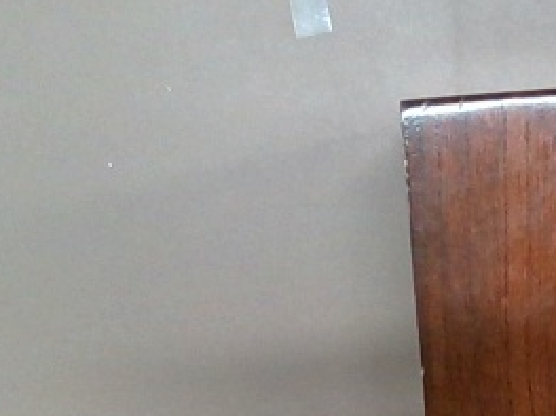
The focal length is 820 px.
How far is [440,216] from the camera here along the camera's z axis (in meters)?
0.334

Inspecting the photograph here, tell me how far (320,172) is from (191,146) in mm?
88

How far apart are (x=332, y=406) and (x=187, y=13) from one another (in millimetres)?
280

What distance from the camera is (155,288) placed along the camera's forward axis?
0.578 meters

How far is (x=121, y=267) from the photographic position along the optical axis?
22.88 inches

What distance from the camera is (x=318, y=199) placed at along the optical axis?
55.5cm

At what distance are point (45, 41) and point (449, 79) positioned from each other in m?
0.267

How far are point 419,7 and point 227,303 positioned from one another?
0.773 ft

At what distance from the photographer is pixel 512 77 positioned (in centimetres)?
52.9

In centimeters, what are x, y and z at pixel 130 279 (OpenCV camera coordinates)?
(-9.9, 5.0, 58.1)

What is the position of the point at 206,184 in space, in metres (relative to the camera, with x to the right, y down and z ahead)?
(-0.046, -0.015, 0.568)

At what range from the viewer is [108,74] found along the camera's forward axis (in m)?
0.574

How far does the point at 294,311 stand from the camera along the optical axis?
0.562 meters

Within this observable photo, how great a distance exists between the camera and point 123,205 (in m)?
0.578

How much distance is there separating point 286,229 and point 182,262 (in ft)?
0.245

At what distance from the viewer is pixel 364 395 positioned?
21.92 inches

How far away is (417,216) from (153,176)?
27.7cm

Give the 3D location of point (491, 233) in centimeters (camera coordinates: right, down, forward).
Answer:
(8.8, 1.0, 33.1)
